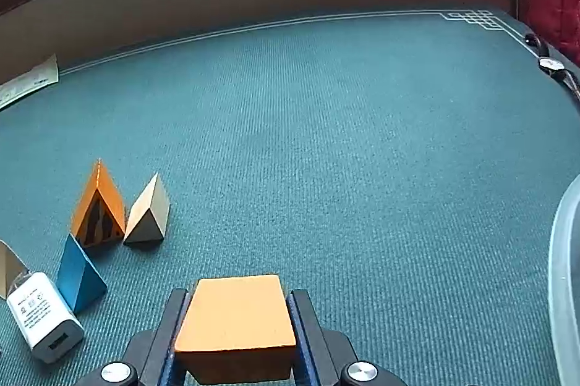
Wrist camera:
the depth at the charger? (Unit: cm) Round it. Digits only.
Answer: 17
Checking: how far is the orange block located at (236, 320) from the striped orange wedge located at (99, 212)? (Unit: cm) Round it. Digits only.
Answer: 14
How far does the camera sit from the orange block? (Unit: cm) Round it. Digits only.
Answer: 10
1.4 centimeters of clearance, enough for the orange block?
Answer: No.
